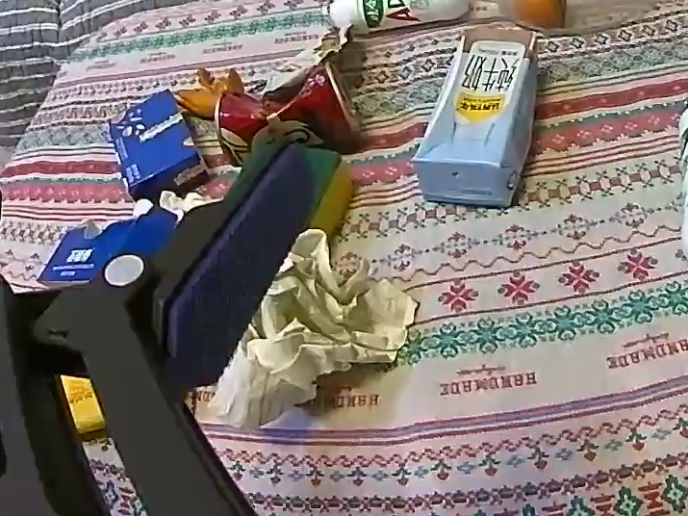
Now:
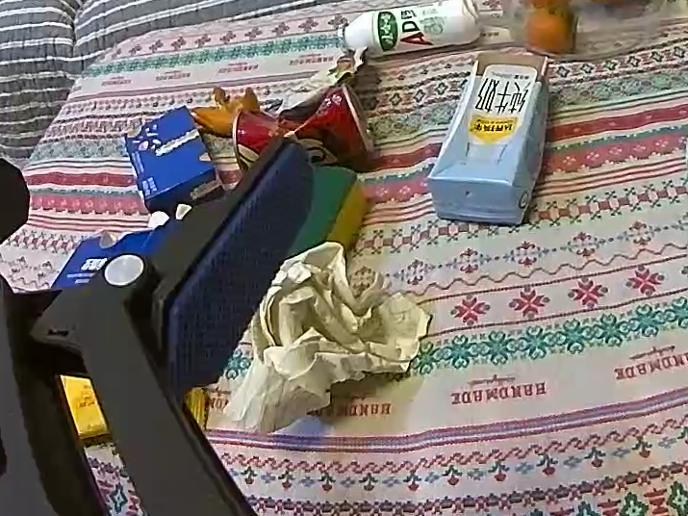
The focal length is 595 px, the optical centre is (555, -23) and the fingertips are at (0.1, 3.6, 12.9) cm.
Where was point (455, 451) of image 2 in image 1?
[445, 445]
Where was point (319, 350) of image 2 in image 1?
[303, 341]
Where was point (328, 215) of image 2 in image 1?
[312, 199]
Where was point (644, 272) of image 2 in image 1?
[636, 256]
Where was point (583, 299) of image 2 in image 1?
[574, 285]
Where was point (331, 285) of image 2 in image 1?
[315, 274]
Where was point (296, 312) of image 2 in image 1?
[279, 303]
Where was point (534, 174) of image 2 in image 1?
[523, 154]
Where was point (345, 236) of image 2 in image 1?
[330, 221]
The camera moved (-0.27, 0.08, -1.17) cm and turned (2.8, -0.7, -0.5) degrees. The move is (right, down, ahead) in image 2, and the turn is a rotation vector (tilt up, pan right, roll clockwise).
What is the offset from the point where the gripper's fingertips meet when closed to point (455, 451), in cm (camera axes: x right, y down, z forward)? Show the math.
In image 1: (445, 445)
Lens distortion: too large to triangulate
Depth ≈ 18.4 cm
Right of the camera ≈ -4.1 cm
Down from the camera ≈ 19.6 cm
From the fingertips = (right, down, depth) - fingertips = (-4.1, 19.6, 18.4) - (0.1, 3.6, 12.9) = (-4.2, 16.0, 5.5) cm
Would the fingertips close on that exact spot? no
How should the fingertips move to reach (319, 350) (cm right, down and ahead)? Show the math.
In image 1: (303, 341)
Lens distortion: too large to triangulate
Depth ≈ 20.1 cm
Right of the camera ≈ -10.0 cm
Down from the camera ≈ 15.8 cm
From the fingertips = (right, down, depth) - fingertips = (-10.0, 15.8, 20.1) - (0.1, 3.6, 12.9) = (-10.1, 12.2, 7.2) cm
Would the fingertips close on that exact spot? no
